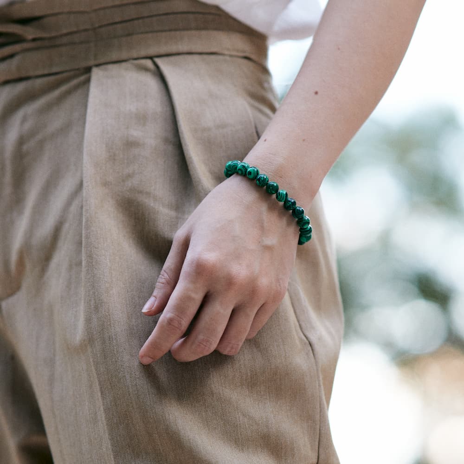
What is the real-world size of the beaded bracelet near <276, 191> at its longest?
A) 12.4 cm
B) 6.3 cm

B

